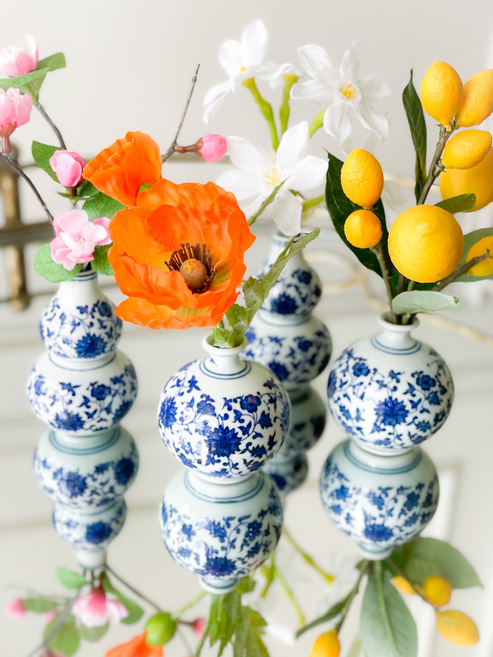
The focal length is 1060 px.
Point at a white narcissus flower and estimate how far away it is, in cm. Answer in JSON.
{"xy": [274, 173], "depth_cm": 73.0}
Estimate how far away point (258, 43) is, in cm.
76.2
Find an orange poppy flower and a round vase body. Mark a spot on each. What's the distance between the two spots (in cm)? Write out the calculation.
Orange poppy flower: pixel (179, 255), depth ~ 63.3 cm
Round vase body: pixel (224, 414), depth ~ 68.3 cm
Gap across the image ~ 10.3 cm
Depth gap = 68.3 - 63.3 = 5.0 cm
Distance = sqrt(gap across the image**2 + depth gap**2) = sqrt(10.3**2 + 5.0**2) = 11.4 cm
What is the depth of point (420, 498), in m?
0.773
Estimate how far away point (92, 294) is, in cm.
75.4
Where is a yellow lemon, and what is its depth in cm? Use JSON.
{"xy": [425, 243], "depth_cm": 61.5}
